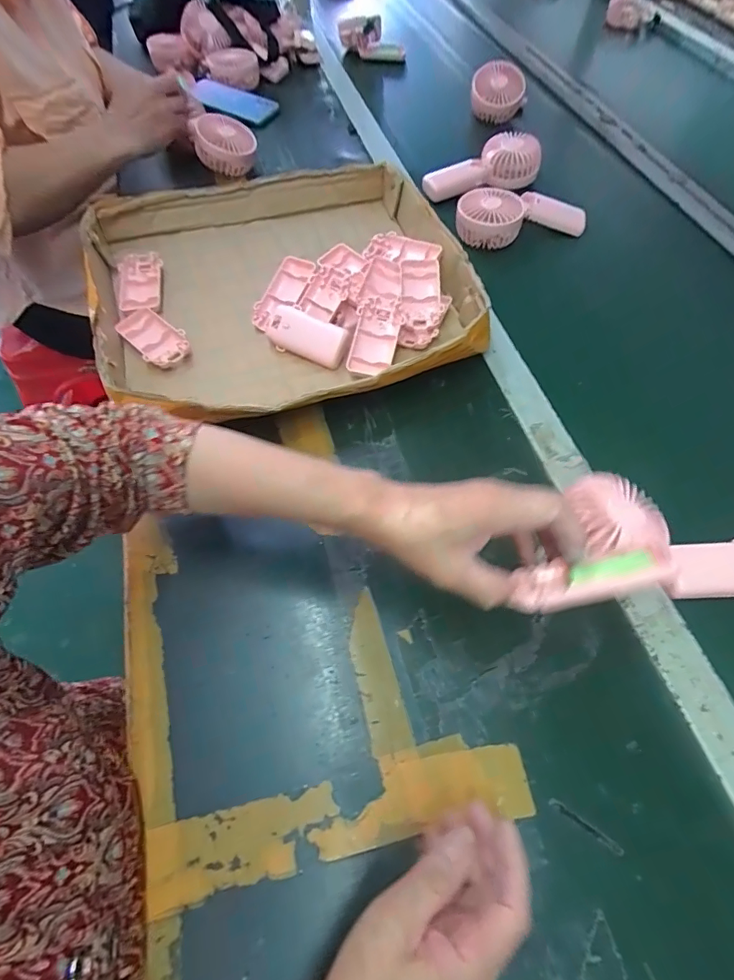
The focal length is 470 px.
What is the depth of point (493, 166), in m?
0.699
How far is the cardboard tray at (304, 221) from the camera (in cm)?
55.1
